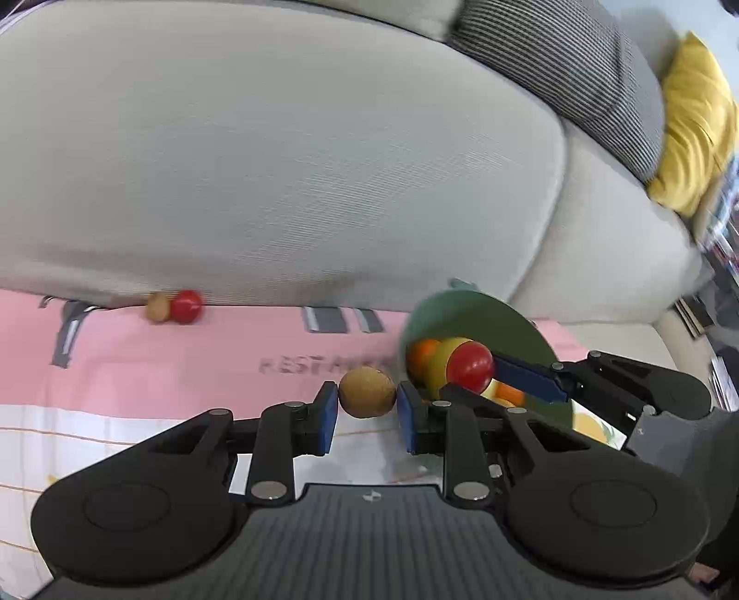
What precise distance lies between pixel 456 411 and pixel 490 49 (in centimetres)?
39.5

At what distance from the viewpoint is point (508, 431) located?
0.083m

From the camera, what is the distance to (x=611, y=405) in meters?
0.103

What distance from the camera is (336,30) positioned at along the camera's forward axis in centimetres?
22.5

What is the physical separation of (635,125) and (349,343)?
0.521 m

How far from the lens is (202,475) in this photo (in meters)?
0.060

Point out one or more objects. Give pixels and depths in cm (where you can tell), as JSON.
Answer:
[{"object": "striped pillow", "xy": [577, 69], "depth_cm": 30.0}, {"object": "yellow pillow", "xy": [693, 115]}, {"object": "brown kiwi", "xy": [368, 393], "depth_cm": 13.2}, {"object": "pink cloth", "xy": [184, 360], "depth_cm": 25.8}, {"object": "green bowl", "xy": [517, 323], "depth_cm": 34.9}, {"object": "beige sofa back cushion", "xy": [276, 161], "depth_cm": 25.8}]

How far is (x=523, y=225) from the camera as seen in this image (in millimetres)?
396

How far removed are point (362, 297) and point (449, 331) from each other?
0.099 metres

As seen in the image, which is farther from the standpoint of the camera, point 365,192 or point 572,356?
point 572,356

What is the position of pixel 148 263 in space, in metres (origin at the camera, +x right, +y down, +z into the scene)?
(-0.203, -0.038, 0.261)

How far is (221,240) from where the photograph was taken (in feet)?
0.911

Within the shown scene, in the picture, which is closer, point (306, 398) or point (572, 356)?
point (306, 398)

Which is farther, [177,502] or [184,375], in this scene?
[184,375]

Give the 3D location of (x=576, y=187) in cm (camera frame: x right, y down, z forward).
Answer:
(27.7, -16.4, 40.0)

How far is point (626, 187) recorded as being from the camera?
0.446 metres

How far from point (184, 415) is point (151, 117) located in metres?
0.235

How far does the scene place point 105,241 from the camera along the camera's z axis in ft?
0.760
